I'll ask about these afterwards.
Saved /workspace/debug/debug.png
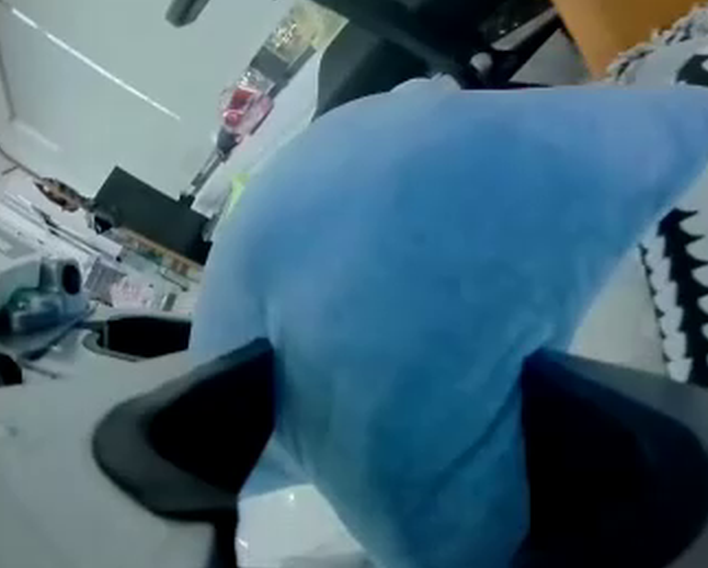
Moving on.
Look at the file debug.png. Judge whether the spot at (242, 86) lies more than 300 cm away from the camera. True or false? False.
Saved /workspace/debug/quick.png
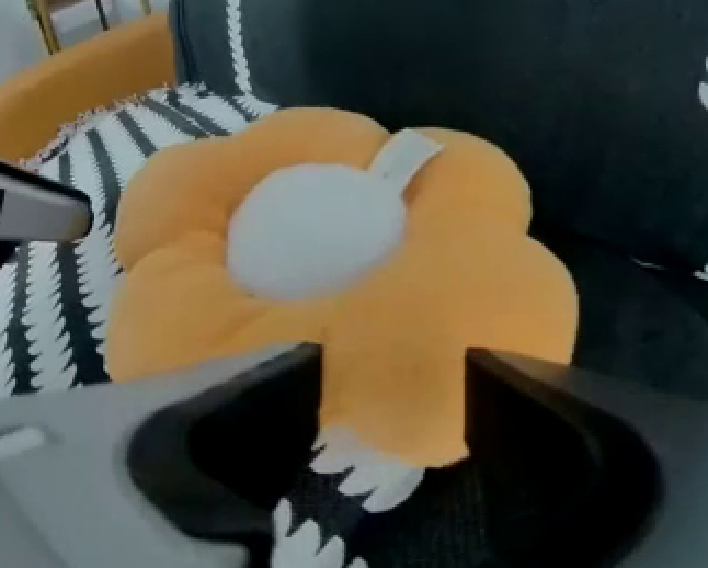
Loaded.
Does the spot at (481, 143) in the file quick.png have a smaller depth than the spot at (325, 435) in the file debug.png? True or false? False.
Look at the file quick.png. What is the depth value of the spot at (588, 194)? 22 cm.
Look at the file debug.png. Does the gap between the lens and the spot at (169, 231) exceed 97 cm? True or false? True.
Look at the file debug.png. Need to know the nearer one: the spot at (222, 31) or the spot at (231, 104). The spot at (222, 31).
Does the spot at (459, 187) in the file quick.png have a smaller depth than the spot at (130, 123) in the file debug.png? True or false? True.
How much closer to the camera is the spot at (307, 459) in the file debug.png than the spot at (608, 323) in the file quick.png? 10 cm.
